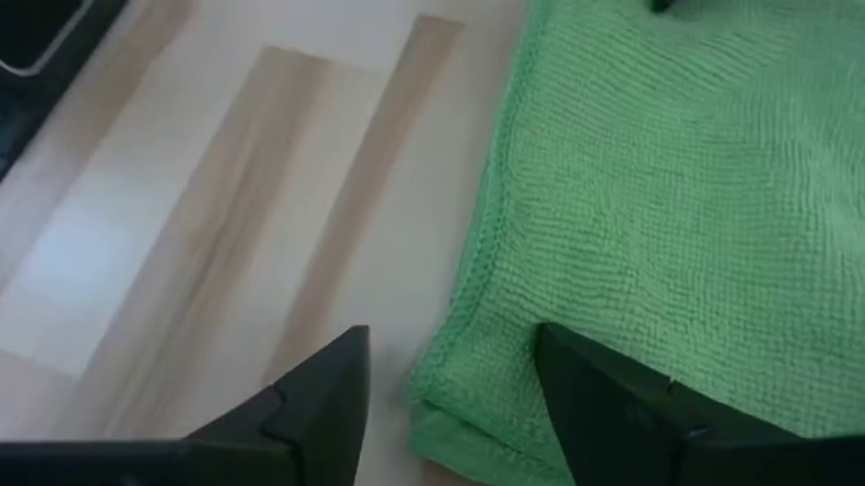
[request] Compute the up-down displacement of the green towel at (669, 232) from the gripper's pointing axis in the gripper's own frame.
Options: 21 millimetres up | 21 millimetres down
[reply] 21 millimetres up
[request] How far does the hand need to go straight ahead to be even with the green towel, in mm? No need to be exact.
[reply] 19 millimetres.
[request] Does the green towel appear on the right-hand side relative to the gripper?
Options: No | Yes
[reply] Yes
